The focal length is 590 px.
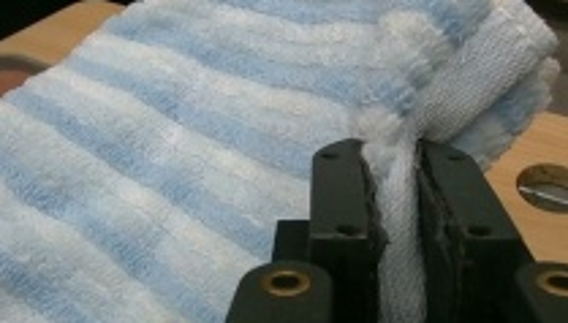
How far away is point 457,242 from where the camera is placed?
0.077 meters

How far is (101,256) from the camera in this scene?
131 millimetres

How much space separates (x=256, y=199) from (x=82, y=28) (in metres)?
0.563

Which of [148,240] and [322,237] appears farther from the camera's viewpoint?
[148,240]

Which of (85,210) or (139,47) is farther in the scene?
(139,47)

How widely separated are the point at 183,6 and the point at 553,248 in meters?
0.268

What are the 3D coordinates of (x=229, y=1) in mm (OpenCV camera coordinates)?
(-16, -50, 185)

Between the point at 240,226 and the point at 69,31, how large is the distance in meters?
0.571

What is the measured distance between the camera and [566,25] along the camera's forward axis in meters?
1.667

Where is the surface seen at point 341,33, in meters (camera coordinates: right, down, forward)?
(0.016, -0.035, 0.160)

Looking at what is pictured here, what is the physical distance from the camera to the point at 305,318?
0.064 m

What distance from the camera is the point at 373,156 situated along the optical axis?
0.109 m

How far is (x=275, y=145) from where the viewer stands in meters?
0.145

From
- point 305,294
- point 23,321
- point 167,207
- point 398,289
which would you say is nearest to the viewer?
point 305,294

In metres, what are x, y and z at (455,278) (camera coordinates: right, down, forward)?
(0.023, 0.015, 0.076)

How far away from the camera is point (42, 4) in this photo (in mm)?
1400

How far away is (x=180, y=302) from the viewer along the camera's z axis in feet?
0.387

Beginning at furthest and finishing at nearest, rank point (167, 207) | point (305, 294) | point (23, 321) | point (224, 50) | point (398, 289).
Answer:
point (224, 50)
point (167, 207)
point (23, 321)
point (398, 289)
point (305, 294)

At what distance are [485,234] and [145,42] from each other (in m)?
0.135

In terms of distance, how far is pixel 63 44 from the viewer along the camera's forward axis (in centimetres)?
61.2

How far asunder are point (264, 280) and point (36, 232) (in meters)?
0.082

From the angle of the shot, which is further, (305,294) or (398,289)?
(398,289)

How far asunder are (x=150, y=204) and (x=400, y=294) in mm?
71
